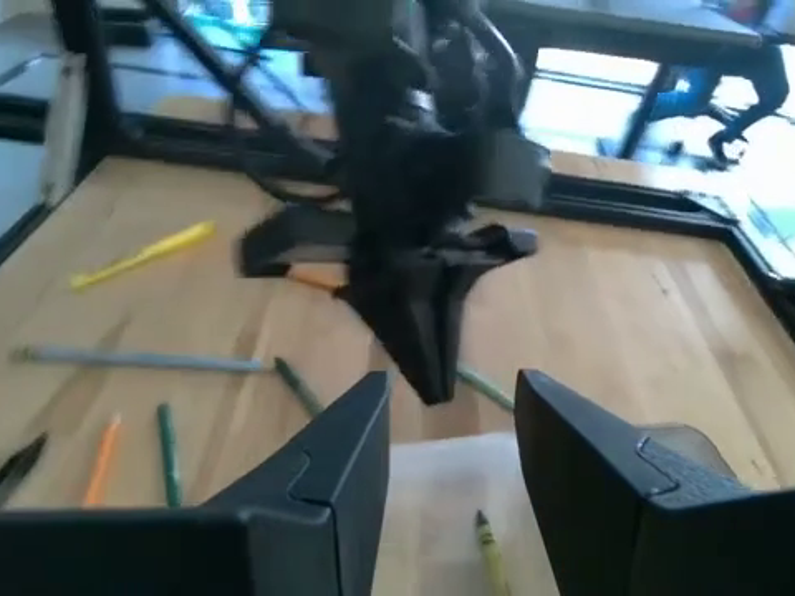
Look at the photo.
* **the yellow pencil near (486, 538) alignment move from the gripper axis:** right: 3.9 cm, then down: 19.4 cm
* **gripper advance to level with the yellow pencil near (486, 538):** 15.8 cm
